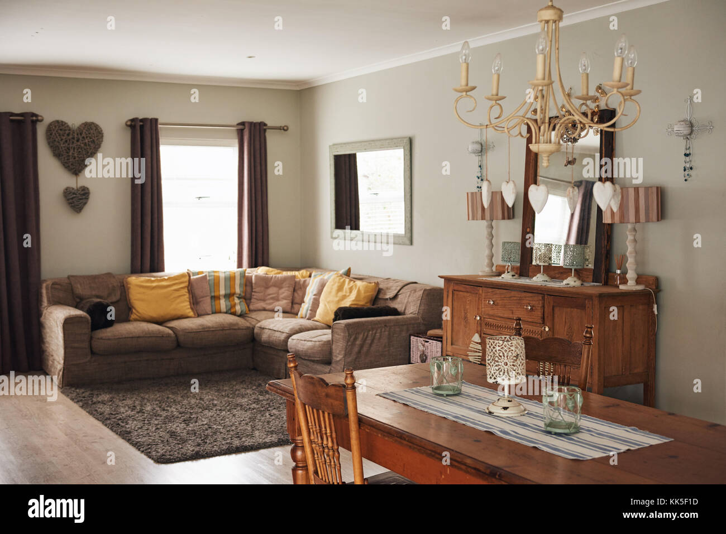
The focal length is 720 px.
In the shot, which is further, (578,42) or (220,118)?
(220,118)

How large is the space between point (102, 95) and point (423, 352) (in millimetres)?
3949

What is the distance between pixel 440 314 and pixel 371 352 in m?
0.68

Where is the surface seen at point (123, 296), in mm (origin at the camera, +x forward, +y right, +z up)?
(6543, -2174, -263)

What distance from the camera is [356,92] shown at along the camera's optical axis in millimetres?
6852

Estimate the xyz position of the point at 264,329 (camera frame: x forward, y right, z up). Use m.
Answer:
(6.25, -0.85, -0.54)

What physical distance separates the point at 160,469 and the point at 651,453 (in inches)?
110

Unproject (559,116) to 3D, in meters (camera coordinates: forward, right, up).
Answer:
(2.81, 0.77, 0.59)

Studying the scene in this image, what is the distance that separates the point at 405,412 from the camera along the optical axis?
93.2 inches

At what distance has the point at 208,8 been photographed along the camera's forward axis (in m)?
4.56

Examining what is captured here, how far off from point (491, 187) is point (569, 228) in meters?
0.78

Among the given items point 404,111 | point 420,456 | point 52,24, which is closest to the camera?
point 420,456

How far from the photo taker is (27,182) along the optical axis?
6.40 m

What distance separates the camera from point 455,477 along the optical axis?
198 centimetres

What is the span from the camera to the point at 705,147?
155 inches

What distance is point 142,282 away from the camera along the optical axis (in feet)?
21.4

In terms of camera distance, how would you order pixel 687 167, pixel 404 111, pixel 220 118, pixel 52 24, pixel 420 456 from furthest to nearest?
pixel 220 118 > pixel 404 111 > pixel 52 24 > pixel 687 167 > pixel 420 456

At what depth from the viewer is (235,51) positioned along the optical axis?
592 cm

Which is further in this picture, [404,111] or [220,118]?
[220,118]

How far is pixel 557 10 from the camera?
92.4 inches

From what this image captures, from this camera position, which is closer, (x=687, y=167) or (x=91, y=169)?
(x=687, y=167)

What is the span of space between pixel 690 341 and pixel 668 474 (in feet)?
8.13

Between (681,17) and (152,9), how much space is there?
3.18m
